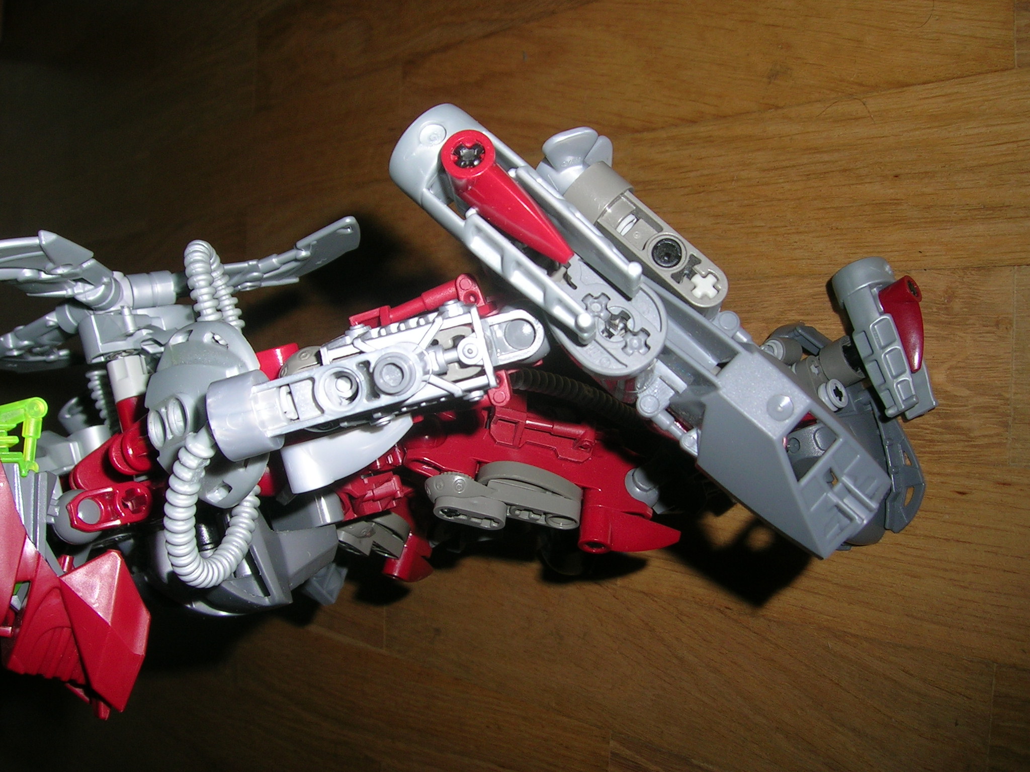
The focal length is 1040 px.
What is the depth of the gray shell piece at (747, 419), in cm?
19.5
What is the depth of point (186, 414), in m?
0.167
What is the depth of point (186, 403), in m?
0.167
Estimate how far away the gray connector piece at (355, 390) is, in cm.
16.2
